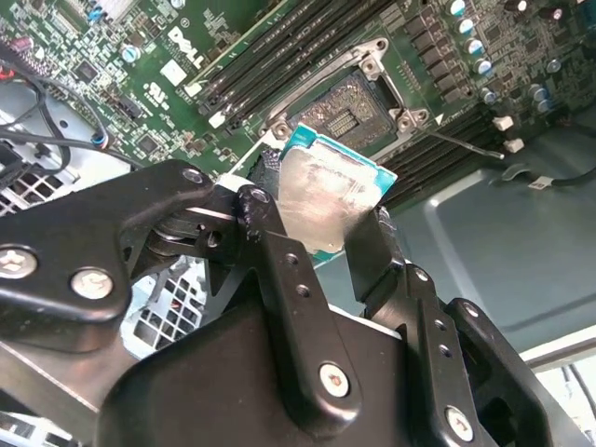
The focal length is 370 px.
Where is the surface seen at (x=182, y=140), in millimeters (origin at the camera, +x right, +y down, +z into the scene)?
(-82, -59, 266)

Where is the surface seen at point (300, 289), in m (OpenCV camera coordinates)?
(0.001, 0.015, 0.080)

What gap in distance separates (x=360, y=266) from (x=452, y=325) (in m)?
0.046

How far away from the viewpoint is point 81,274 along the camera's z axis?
0.201 feet

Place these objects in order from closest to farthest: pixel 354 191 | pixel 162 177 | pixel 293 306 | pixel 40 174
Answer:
pixel 293 306 → pixel 162 177 → pixel 354 191 → pixel 40 174

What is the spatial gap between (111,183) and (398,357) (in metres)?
0.078

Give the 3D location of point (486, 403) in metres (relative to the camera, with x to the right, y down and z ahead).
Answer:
(0.050, 0.048, 0.096)

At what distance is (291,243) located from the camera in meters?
0.094

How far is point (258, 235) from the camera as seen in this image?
93mm

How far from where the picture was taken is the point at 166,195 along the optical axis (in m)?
0.091

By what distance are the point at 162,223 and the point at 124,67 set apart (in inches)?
7.42

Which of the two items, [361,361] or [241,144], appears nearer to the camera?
[361,361]

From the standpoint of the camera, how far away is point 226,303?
9.5cm

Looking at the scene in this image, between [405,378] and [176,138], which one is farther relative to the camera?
[176,138]

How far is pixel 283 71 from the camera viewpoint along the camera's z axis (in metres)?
0.235

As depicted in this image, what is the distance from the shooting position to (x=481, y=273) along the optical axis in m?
0.220

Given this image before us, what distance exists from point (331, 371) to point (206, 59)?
223 mm

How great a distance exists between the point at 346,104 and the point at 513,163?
127 mm

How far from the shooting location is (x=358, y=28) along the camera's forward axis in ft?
0.725

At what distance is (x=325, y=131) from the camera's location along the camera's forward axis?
257 millimetres

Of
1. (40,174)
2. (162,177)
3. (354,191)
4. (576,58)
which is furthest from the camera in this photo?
(40,174)

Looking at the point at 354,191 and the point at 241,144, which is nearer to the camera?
the point at 354,191

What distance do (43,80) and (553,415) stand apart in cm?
30.5
